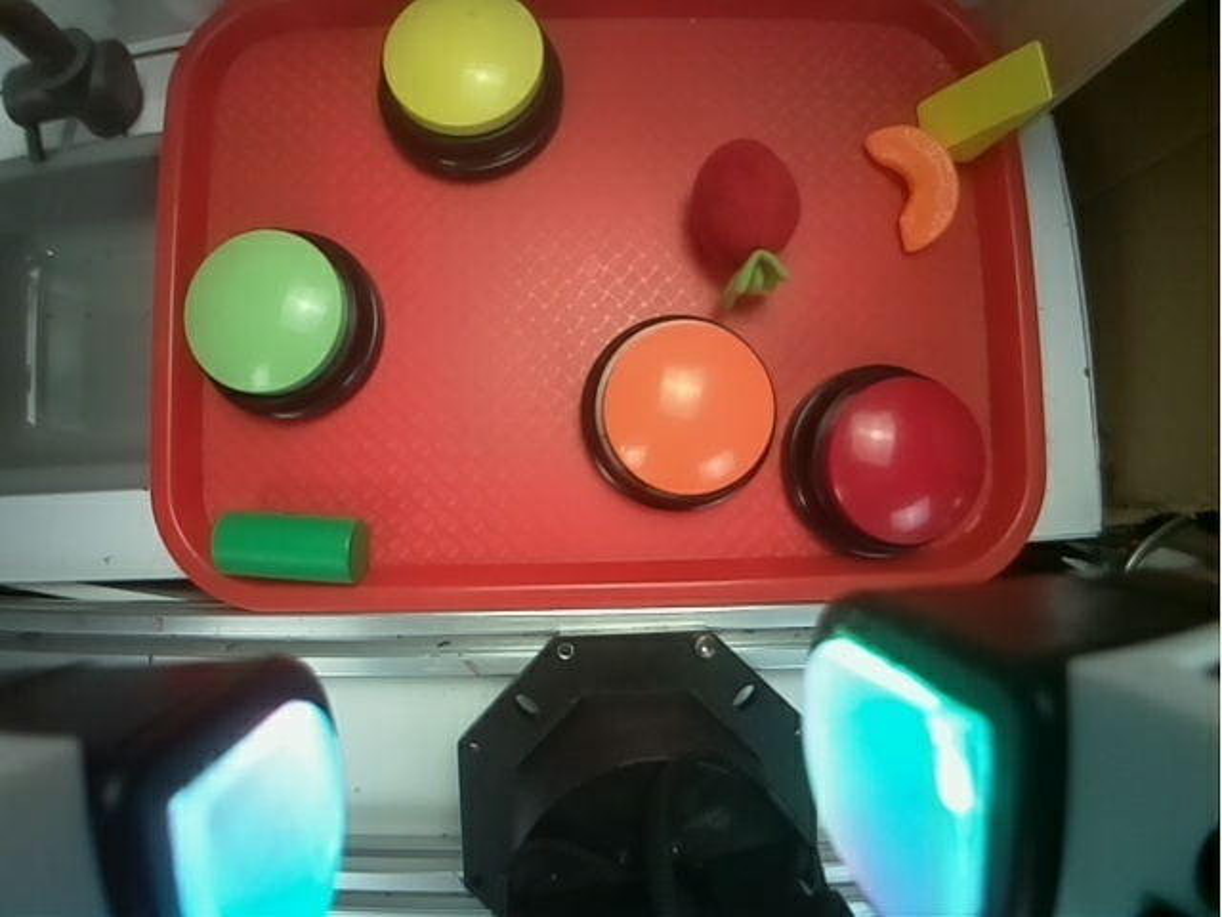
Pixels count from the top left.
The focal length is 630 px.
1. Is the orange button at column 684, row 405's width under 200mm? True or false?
True
